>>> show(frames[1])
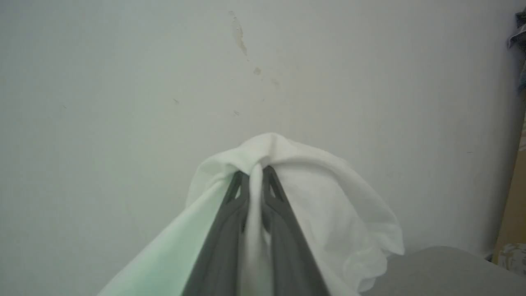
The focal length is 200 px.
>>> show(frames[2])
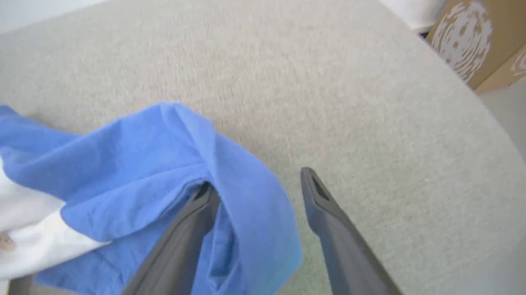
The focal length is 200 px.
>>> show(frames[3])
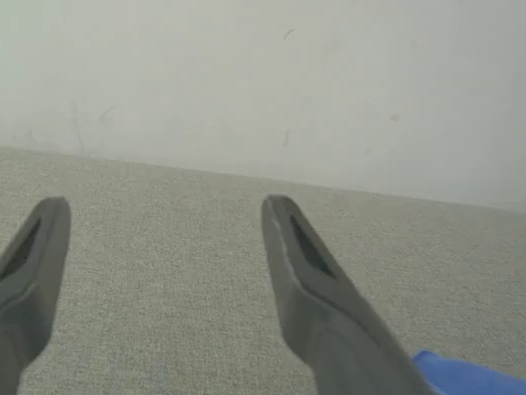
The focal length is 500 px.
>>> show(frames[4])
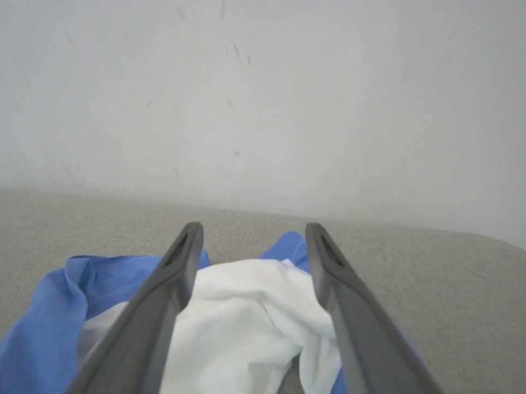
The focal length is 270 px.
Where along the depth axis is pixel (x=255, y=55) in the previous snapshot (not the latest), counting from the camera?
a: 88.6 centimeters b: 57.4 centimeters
b
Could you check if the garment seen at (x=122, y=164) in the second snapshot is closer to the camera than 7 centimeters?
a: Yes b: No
b
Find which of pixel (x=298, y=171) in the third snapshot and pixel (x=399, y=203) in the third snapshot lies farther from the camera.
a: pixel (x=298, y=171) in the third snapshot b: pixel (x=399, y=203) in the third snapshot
a
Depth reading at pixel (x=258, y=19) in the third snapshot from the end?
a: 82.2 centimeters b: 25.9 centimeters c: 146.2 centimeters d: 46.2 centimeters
b
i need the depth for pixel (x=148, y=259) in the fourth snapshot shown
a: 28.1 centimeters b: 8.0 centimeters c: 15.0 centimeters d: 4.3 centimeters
a
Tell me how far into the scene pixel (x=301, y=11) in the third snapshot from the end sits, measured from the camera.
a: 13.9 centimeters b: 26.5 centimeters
b
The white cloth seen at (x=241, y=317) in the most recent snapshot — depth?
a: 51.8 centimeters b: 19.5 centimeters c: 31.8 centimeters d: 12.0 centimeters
b
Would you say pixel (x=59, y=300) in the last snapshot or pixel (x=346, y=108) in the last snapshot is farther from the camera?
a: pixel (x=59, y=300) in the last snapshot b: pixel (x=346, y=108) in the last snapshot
b
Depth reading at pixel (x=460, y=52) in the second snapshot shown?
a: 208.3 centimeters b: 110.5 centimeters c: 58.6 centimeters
c
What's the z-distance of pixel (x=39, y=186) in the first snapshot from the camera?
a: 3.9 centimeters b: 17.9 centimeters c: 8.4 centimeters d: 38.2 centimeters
d
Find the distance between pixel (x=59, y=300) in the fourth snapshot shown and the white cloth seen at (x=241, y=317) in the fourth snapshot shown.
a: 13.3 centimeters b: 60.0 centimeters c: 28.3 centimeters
a
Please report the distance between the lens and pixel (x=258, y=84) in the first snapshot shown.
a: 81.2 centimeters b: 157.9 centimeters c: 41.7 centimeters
c
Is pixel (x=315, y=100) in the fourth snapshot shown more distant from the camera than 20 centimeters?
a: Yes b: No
a
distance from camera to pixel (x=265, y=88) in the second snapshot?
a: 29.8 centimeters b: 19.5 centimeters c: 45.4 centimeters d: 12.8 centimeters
b
